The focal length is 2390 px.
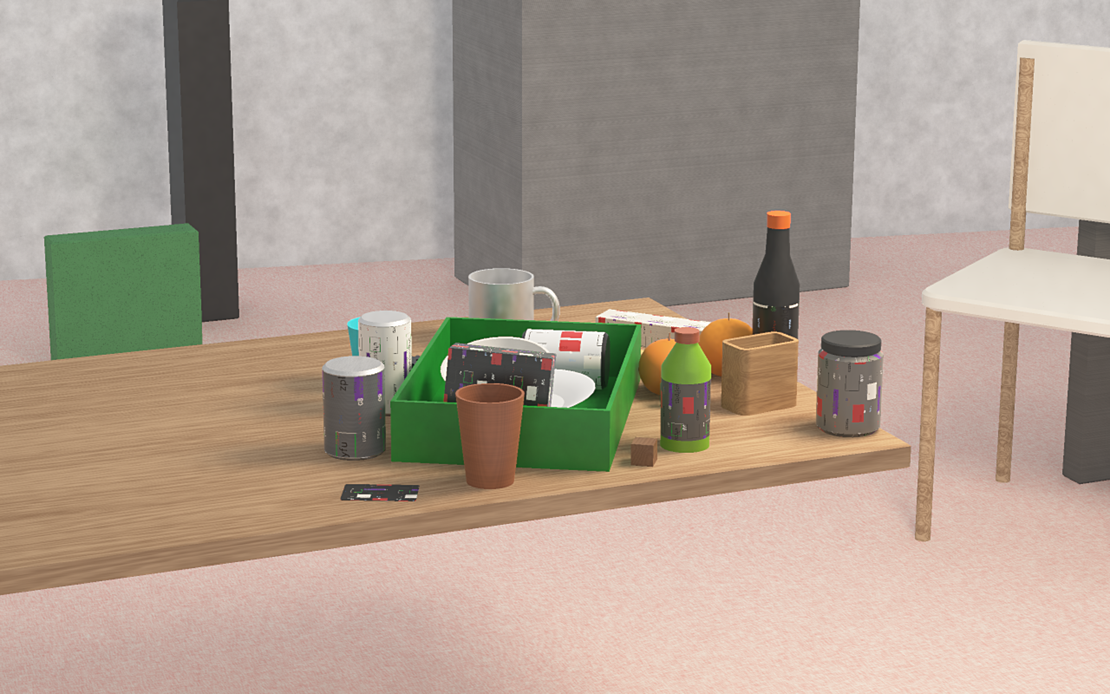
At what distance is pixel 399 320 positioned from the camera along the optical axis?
297.6cm

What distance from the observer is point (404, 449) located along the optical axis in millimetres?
2824

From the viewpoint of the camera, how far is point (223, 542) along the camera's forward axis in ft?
8.469

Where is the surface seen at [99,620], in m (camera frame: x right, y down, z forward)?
(-0.748, 0.449, 3.920)

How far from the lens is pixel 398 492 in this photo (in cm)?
272.4

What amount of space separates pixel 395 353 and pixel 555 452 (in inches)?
11.41

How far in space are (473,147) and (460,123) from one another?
105 millimetres

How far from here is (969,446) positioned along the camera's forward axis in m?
4.810

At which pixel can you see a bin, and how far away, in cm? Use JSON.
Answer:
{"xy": [759, 373], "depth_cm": 300.1}

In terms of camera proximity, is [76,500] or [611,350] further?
[611,350]

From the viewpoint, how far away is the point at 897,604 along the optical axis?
13.132 feet

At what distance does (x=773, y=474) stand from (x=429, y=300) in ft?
10.230

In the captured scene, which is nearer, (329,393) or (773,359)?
(329,393)

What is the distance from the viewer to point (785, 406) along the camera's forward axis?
3036 mm

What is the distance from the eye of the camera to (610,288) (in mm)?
5765

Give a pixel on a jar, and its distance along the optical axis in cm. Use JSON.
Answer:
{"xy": [849, 383], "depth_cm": 290.1}

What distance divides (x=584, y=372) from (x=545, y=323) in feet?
0.417

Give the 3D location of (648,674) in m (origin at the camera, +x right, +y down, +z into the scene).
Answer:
(0.145, 0.510, 3.721)

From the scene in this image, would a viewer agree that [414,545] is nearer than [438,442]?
No
